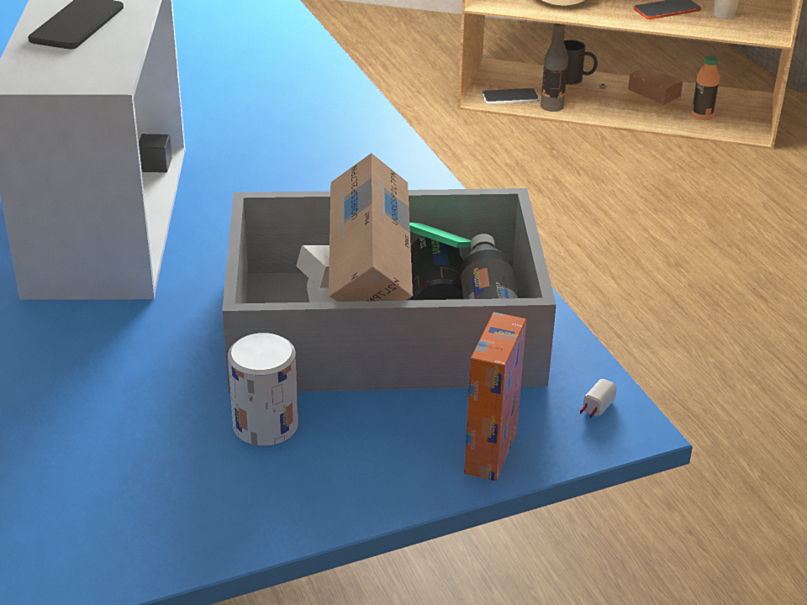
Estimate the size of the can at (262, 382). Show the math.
Actual size: about 12.6 cm
Edges: (260, 333), (265, 445)
Size in the image = sqrt((265 - 260)^2 + (445 - 333)^2) = 112 px
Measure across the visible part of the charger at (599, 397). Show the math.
Actual size: about 4.6 cm
Edges: (587, 412), (612, 382)
Size in the image = sqrt((612 - 587)^2 + (412 - 382)^2) = 39 px
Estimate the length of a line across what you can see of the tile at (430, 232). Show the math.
Actual size: about 8.1 cm
Edges: (409, 225), (470, 246)
Size in the image = sqrt((470 - 409)^2 + (246 - 225)^2) = 65 px
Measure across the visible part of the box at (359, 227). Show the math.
Actual size: about 9.6 cm
Edges: (329, 227), (409, 227)
Size in the image = 409 - 329 = 80 px
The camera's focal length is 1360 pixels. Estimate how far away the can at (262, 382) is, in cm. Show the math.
Depth = focal length * actual size / size in the image = 1360 * 12.6 / 112 = 153.0 cm
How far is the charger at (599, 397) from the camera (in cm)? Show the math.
Depth = focal length * actual size / size in the image = 1360 * 4.6 / 39 = 160.4 cm
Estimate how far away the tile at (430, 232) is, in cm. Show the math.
Depth = focal length * actual size / size in the image = 1360 * 8.1 / 65 = 169.5 cm
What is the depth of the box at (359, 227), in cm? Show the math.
Depth = focal length * actual size / size in the image = 1360 * 9.6 / 80 = 163.2 cm
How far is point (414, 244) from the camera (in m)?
1.752
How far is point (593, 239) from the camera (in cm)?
301.2
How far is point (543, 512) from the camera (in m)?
2.311
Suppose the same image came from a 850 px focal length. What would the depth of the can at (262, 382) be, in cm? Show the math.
Depth = focal length * actual size / size in the image = 850 * 12.6 / 112 = 95.6 cm
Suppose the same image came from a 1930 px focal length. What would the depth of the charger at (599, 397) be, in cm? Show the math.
Depth = focal length * actual size / size in the image = 1930 * 4.6 / 39 = 227.6 cm
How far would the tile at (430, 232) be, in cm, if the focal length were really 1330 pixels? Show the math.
Depth = focal length * actual size / size in the image = 1330 * 8.1 / 65 = 165.7 cm
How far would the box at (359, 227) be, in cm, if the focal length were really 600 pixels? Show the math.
Depth = focal length * actual size / size in the image = 600 * 9.6 / 80 = 72.0 cm
